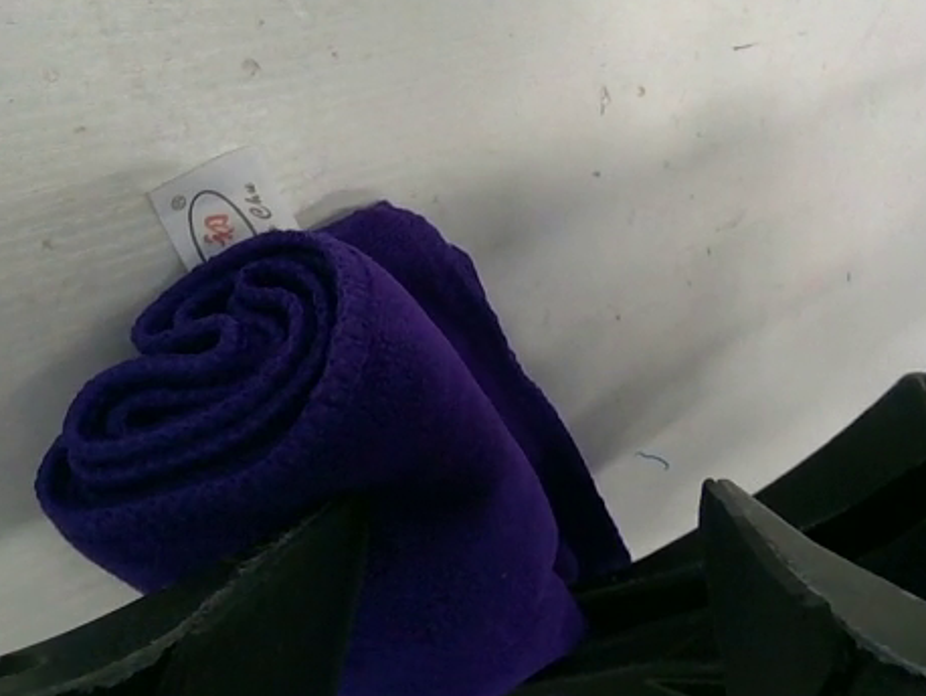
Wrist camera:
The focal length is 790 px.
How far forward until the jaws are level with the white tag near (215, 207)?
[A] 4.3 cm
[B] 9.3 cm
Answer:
A
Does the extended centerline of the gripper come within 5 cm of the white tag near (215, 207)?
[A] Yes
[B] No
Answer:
B
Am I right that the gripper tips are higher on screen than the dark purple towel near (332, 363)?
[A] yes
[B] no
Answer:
B
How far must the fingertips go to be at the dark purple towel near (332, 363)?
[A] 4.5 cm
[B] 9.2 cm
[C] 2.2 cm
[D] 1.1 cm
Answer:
A
